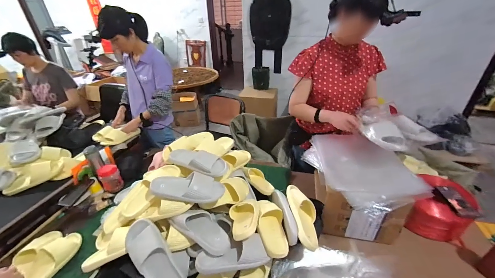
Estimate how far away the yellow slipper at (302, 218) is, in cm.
81.2
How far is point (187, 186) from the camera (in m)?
0.759
